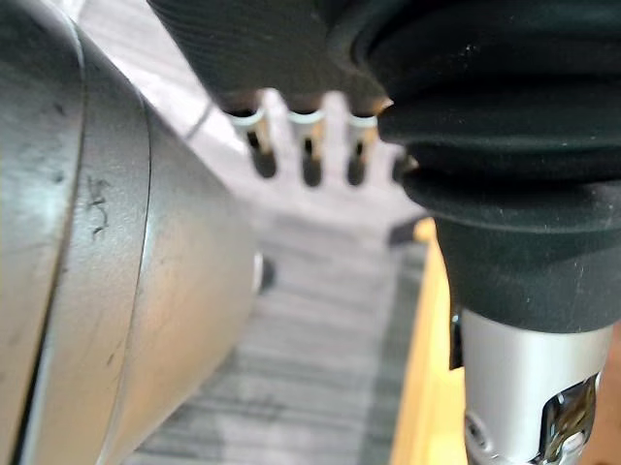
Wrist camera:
Of the spot at (514, 434) and the spot at (364, 364), the more remote from the camera is the spot at (364, 364).
From the viewpoint of this photo, the spot at (125, 149) is 7 cm away.
The photo places the spot at (12, 366) at a depth of 6 cm.
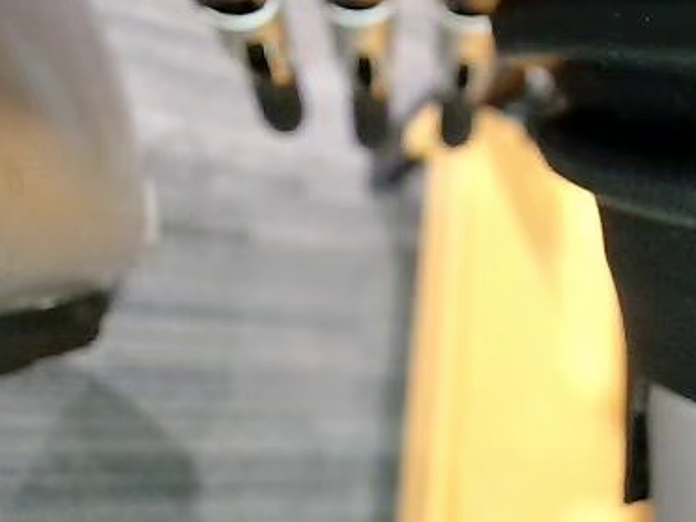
Of the spot at (504, 309) and the spot at (657, 184), the more remote from the camera is the spot at (504, 309).
From the viewpoint of this photo, the spot at (159, 474) is 47 cm away.
The photo places the spot at (101, 49) at a depth of 16 cm.
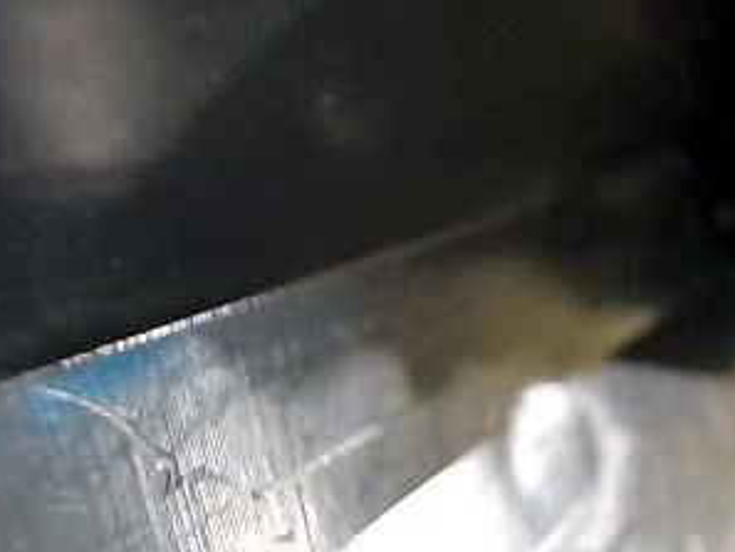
Of the spot at (152, 73) and the spot at (498, 144), the more remote from the camera is the spot at (498, 144).
From the viewpoint of this photo, the spot at (60, 508) is 6 cm away.
The photo places the spot at (95, 285) at a depth of 7 cm.
